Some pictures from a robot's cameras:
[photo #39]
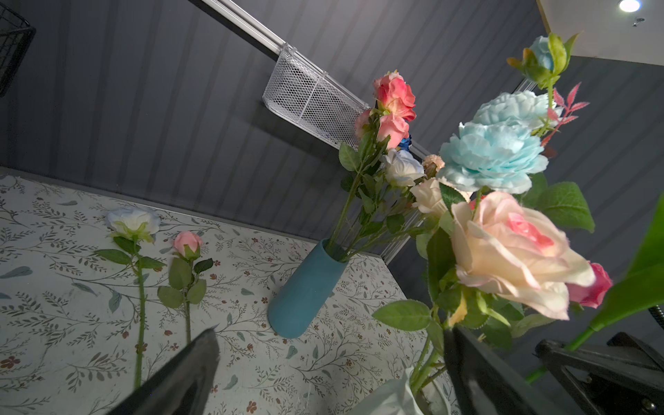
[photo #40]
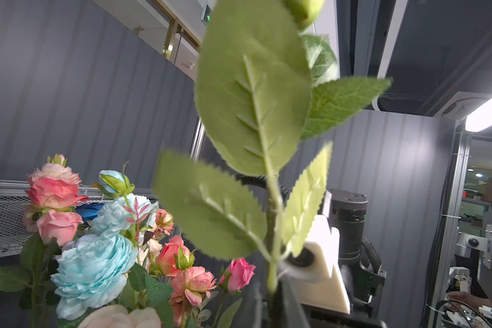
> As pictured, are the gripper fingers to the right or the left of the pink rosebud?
Right
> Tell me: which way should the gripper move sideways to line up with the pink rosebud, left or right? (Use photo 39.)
Right
